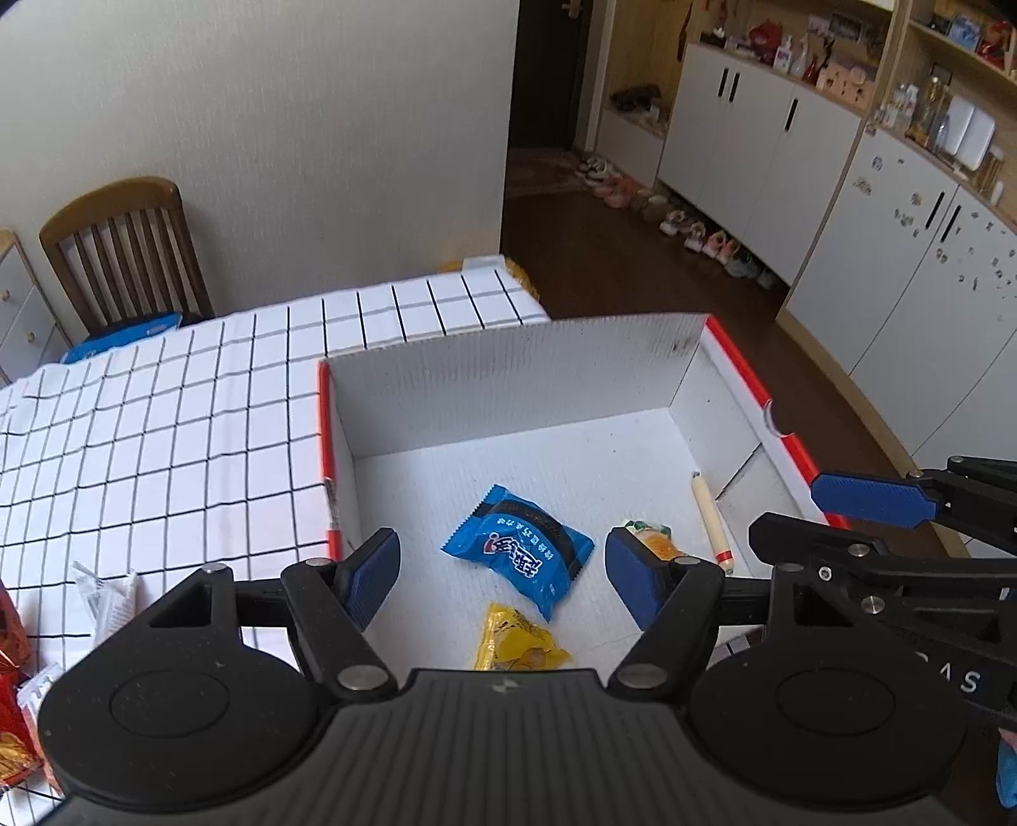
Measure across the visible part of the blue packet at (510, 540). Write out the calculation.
Actual span: about 7.1 cm
Edge pixels: (471, 514), (571, 581)
Span in pixels = sqrt((571 - 471)^2 + (581 - 514)^2) = 120 px
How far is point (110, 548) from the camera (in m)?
0.26
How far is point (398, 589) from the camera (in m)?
0.27
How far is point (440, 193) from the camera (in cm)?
100.6
